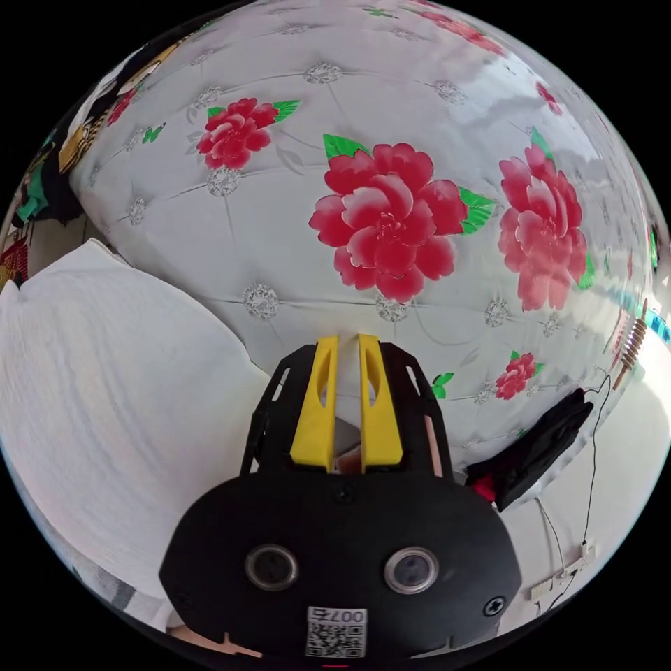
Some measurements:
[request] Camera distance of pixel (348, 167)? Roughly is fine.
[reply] 147 millimetres.
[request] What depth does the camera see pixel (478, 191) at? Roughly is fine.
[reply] 144 millimetres.
